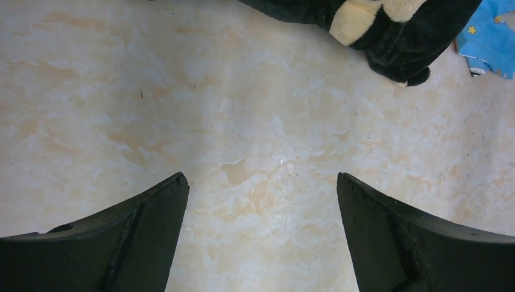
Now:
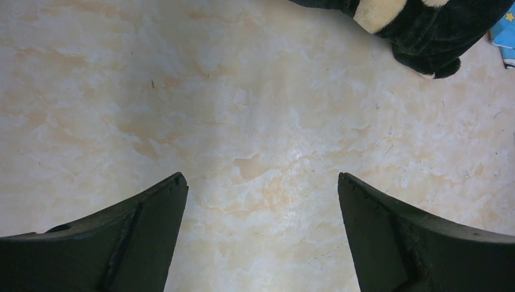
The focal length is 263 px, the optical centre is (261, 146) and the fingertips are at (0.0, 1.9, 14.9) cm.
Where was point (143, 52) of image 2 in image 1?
[132, 64]
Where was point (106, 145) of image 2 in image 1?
[96, 153]
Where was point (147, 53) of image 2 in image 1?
[136, 66]
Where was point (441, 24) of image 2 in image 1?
[408, 37]
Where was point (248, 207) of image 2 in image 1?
[235, 211]
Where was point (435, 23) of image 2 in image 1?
[402, 36]
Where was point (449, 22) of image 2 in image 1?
[415, 35]
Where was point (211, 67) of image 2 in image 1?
[198, 78]
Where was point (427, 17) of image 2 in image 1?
[395, 31]
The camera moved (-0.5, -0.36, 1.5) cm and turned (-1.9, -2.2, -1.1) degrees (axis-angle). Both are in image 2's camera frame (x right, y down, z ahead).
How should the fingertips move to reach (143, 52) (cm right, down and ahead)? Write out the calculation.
In image 1: (132, 64)
Lens distortion: small
With the camera's turn undone = (132, 64) rotated by (1.9, 2.2, 1.1) degrees = (145, 54)
Parallax in x = 145 - 143 = 2 px, too small to triangulate
Depth ~ 25.5 cm
Right of the camera ~ -11.6 cm
Down from the camera ~ -9.2 cm
Offset = (right, down, depth) - fingertips = (-11.6, -9.2, 25.5) - (0.0, 1.9, 14.9) = (-11.6, -11.1, 10.6) cm
Between the fingers? no
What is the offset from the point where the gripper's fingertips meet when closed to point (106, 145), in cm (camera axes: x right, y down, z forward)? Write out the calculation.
In image 1: (96, 153)
Lens distortion: small
With the camera's turn undone = (96, 153) rotated by (1.9, 2.2, 1.1) degrees = (110, 141)
Parallax in x = 110 - 106 = 4 px, too small to triangulate
Depth ~ 25.8 cm
Right of the camera ~ -15.4 cm
Down from the camera ~ -0.1 cm
Offset = (right, down, depth) - fingertips = (-15.4, -0.1, 25.8) - (0.0, 1.9, 14.9) = (-15.4, -2.0, 10.9) cm
Between the fingers? no
